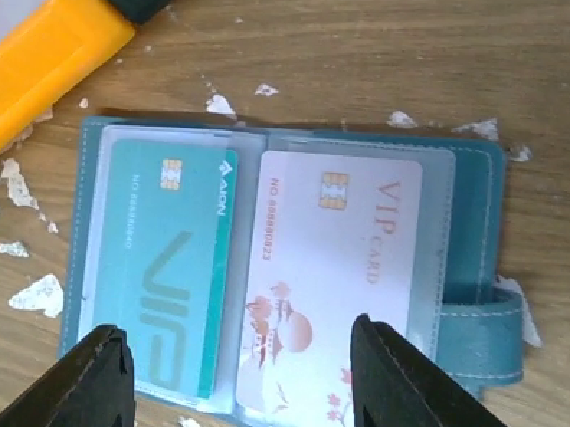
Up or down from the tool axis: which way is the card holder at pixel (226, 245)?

It's down.

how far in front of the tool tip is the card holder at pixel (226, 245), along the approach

8.6 cm.

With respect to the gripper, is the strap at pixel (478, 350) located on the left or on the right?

Should be right.

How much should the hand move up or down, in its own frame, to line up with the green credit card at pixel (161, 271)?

Move 5.2 cm down.

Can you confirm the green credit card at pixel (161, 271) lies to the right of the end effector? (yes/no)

no

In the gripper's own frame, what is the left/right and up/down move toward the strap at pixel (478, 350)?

You'd move 6.3 cm right and 3.9 cm down.

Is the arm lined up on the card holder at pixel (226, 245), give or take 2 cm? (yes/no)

no

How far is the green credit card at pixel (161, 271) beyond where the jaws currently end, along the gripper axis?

Estimated 9.1 cm.

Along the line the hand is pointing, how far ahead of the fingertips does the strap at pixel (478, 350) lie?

4.0 cm ahead.

